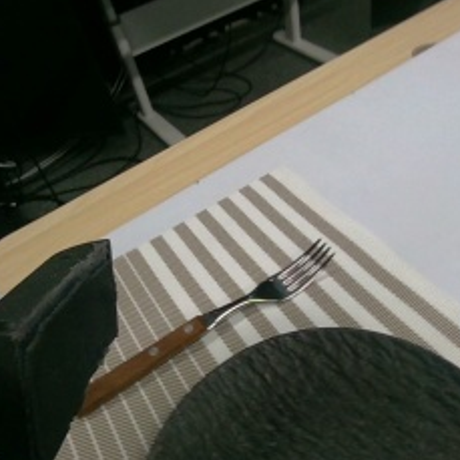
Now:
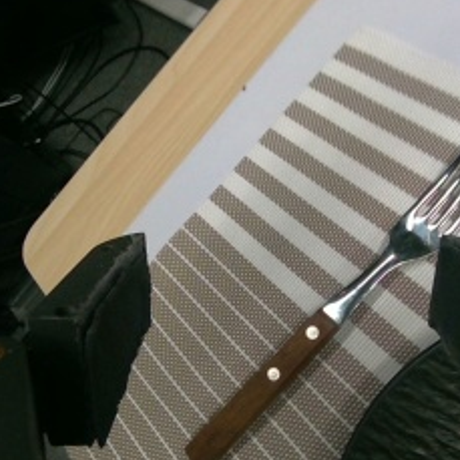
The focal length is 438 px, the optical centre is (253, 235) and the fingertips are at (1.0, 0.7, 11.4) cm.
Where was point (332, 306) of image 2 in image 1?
[206, 318]
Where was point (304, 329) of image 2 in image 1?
[183, 326]
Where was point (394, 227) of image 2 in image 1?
[263, 282]
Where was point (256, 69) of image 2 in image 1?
[209, 173]
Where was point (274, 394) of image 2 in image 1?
[148, 370]
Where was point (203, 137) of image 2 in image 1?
[159, 205]
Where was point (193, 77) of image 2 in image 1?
[166, 169]
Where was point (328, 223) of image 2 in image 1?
[222, 272]
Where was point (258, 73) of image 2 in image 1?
[209, 176]
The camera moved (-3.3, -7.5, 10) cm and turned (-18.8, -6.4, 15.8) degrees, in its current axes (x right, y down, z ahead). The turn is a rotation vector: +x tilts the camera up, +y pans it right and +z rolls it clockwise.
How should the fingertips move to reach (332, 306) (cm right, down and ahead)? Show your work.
Match in image 1: (206, 318)
Lens distortion: small
Corrected for the turn = (206, 318) rotated by (18.8, 6.4, -15.8) degrees = (259, 177)
Disparity in y = 177 - 306 = -129 px
Pixels from centre = 177 - 235 = -58 px
Depth = (focal length · move down - pixels from centre · move ahead) / disparity = (438 · (-7.5) - (-58) · 10) / (-129) = (-3285 - (-580)) / (-129) = -2705 / (-129) = 21.0 cm
Right of the camera = (x - centre x) · depth / focal length = (332 - 253) · 21.0 / 438 = 3.8 cm
Down from the camera = (y - centre y) · depth / focal length = (306 - 235) · 21.0 / 438 = 3.4 cm
From the fingertips = (right, down, depth) - fingertips = (3.8, 3.4, 21.0) - (1.0, 0.7, 11.4) = (2.8, 2.7, 9.6) cm
Between the fingers? no
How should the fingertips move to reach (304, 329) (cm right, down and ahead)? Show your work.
Match in image 1: (183, 326)
Lens distortion: small
Corrected for the turn = (183, 326) rotated by (18.8, 6.4, -15.8) degrees = (240, 191)
Disparity in y = 191 - 329 = -138 px
Pixels from centre = 191 - 235 = -44 px
Depth = (focal length · move down - pixels from centre · move ahead) / disparity = (438 · (-7.5) - (-44) · 10) / (-138) = (-3285 - (-440)) / (-138) = -2845 / (-138) = 20.6 cm
Right of the camera = (x - centre x) · depth / focal length = (304 - 253) · 20.6 / 438 = 2.4 cm
Down from the camera = (y - centre y) · depth / focal length = (329 - 235) · 20.6 / 438 = 4.4 cm
From the fingertips = (right, down, depth) - fingertips = (2.4, 4.4, 20.6) - (1.0, 0.7, 11.4) = (1.4, 3.7, 9.2) cm
Between the fingers? no
